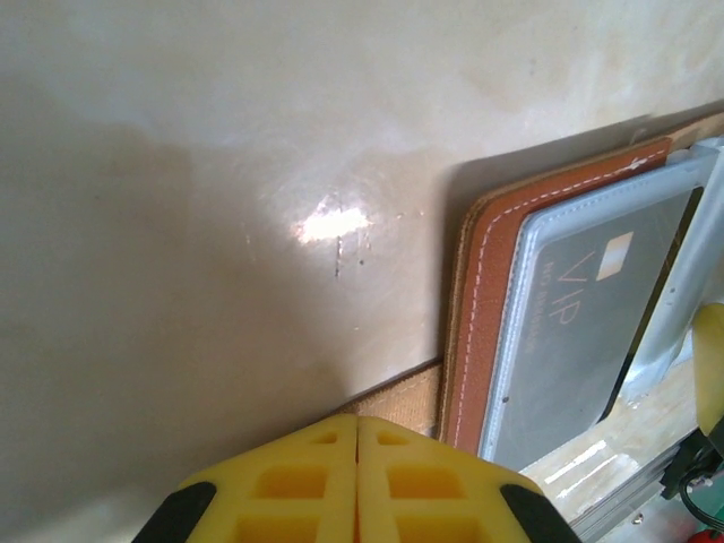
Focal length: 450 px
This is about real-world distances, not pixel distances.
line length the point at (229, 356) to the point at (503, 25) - 6.7 centimeters.
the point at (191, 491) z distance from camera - 6.1 centimeters.
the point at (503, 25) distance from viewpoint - 6.7 centimeters.
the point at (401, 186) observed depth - 7.2 centimeters.
